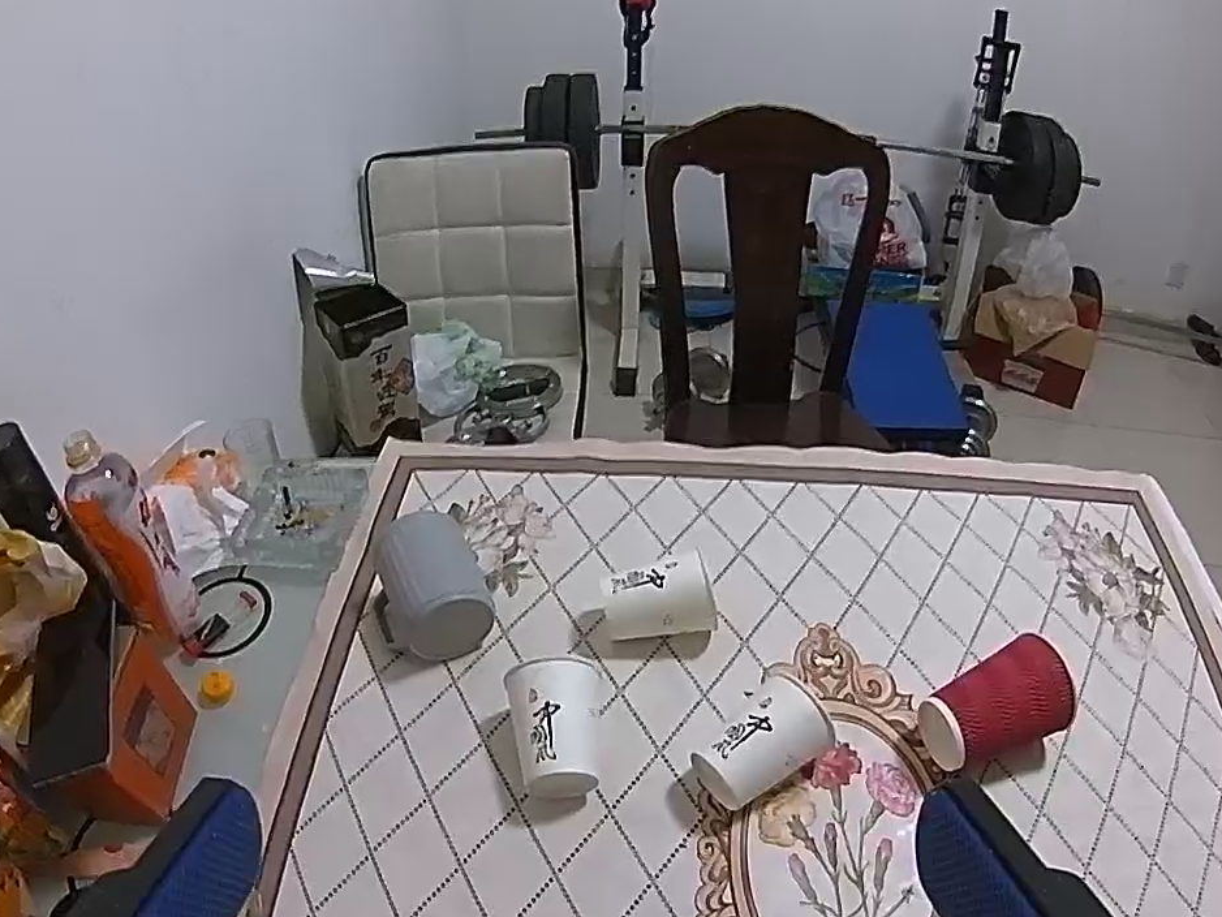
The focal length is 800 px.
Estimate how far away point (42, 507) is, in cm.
56.5
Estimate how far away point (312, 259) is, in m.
1.219
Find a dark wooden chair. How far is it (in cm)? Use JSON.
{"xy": [767, 280], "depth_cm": 134.8}
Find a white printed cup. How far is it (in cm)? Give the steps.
Pixel: (761, 739)
Edges: (713, 799), (815, 696)
Size in pixels = √((815 - 713)² + (799 - 696)²) = 145 px
Actual size ≈ 10.5 cm
Distance = focal length × actual size / size in pixels = 800 × 10.5 / 145 = 57.9 cm
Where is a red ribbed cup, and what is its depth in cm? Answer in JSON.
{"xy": [998, 706], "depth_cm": 54.8}
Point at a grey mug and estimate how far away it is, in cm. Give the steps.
Pixel: (435, 586)
Edges: (399, 517), (459, 659)
Size in pixels = √((459 - 399)² + (659 - 517)²) = 154 px
Actual size ≈ 13.4 cm
Distance = focal length × actual size / size in pixels = 800 × 13.4 / 154 = 69.6 cm
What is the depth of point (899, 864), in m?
0.534
